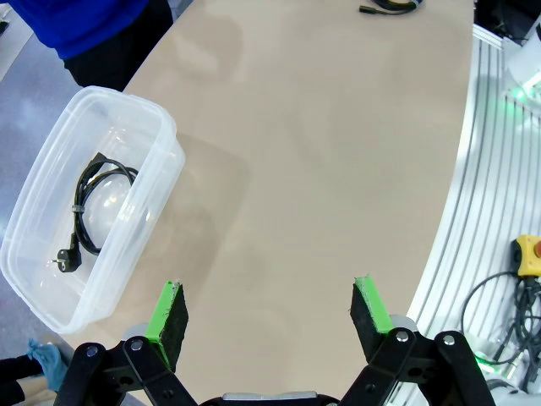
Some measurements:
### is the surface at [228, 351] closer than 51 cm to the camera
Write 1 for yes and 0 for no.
1

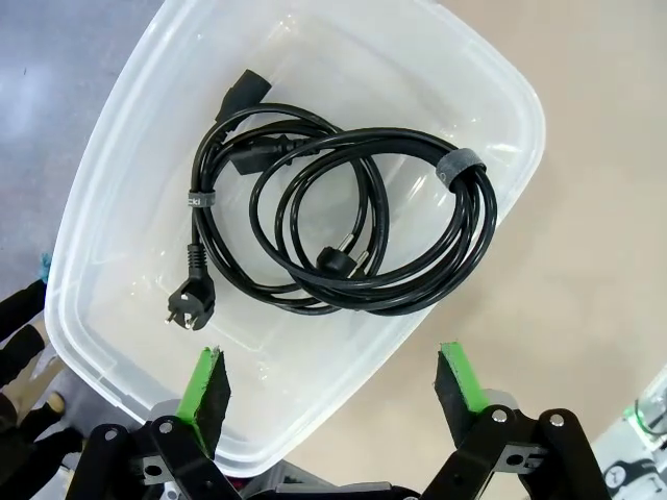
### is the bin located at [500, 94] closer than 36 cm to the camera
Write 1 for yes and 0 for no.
1

